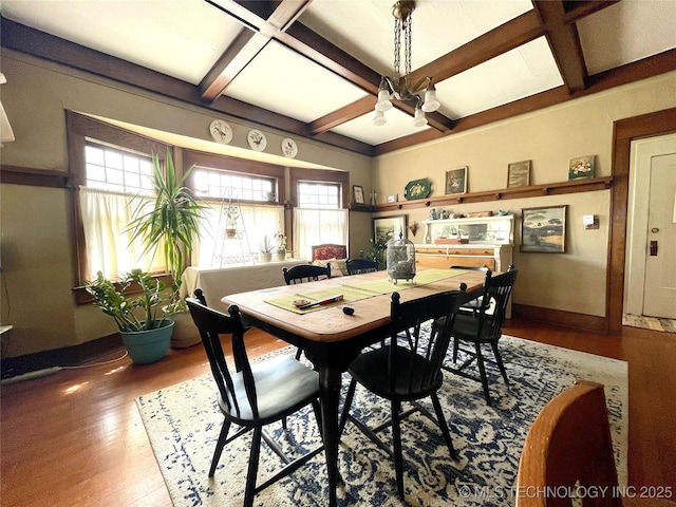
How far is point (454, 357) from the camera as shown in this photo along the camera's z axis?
7.75ft

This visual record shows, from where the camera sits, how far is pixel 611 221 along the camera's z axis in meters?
2.93

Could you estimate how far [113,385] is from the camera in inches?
81.6

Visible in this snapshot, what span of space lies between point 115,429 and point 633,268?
5653mm

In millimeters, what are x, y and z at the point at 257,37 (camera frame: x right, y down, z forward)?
(-622, -1661, 2027)

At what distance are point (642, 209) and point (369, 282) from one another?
385 centimetres

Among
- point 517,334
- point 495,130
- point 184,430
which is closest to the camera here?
point 184,430

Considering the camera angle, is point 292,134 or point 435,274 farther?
point 292,134

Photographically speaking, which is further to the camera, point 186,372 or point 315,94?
point 315,94

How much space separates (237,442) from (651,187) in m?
5.05

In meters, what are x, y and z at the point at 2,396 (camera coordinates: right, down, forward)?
(-2.42, 1.03, 1.90)

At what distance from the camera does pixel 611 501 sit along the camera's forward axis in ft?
1.55

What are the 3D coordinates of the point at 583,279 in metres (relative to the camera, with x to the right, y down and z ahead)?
(2.93, 0.31, 3.14)

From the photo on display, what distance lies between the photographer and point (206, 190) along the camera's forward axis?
3.47 meters

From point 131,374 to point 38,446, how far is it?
0.76m

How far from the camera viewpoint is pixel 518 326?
331 cm

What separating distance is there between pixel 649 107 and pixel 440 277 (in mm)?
2934

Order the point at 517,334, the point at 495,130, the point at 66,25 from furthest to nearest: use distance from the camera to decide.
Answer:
the point at 495,130 → the point at 517,334 → the point at 66,25

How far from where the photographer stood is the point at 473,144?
3898 millimetres

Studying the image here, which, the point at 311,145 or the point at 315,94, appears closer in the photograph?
the point at 315,94

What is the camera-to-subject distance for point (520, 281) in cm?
361

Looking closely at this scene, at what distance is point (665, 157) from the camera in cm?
306

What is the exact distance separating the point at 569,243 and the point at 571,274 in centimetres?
38
